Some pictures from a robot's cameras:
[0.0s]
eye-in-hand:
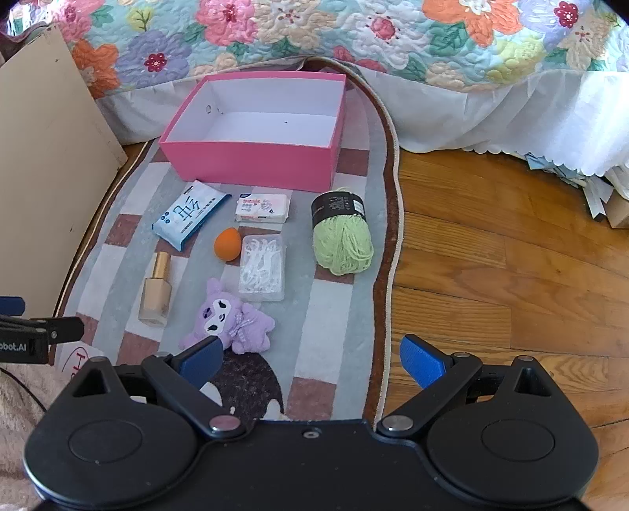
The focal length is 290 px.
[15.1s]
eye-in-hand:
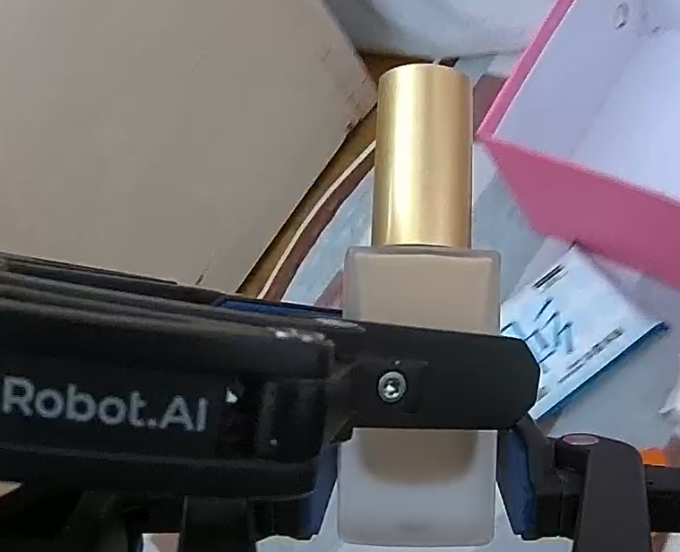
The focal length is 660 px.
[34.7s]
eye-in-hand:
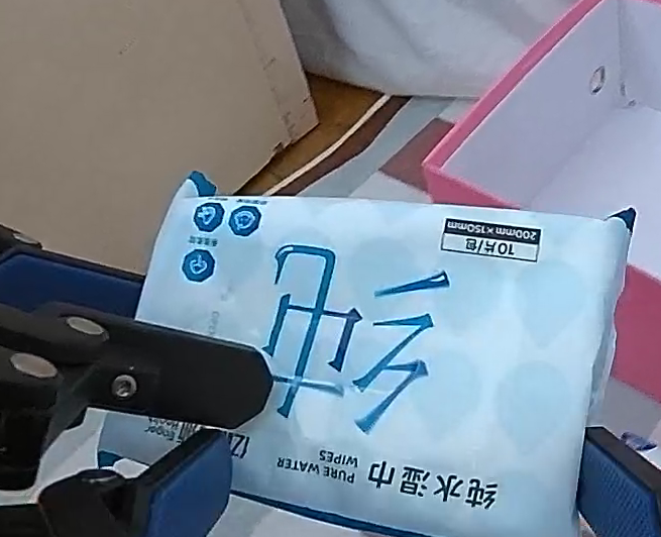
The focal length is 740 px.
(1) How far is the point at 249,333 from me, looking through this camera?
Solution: 15.3 cm
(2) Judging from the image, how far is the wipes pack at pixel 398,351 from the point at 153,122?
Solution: 37.9 cm
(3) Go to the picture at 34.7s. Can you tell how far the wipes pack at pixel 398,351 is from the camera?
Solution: 14.1 cm
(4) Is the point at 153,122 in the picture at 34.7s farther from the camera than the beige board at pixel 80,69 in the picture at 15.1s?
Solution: yes
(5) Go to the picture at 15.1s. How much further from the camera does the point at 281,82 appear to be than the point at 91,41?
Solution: 11.6 cm
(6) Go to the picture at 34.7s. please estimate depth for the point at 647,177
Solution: 45.6 cm
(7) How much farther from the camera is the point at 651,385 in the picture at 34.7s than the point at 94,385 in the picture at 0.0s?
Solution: 29.2 cm
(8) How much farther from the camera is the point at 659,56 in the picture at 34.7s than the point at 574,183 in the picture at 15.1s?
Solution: 11.9 cm
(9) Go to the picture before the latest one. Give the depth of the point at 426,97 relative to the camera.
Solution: 13.8 cm
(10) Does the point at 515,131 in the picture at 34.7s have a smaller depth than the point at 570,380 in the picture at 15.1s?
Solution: no
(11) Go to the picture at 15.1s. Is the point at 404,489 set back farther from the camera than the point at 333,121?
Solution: no
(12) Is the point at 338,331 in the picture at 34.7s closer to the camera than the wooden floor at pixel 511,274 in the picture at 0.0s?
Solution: yes
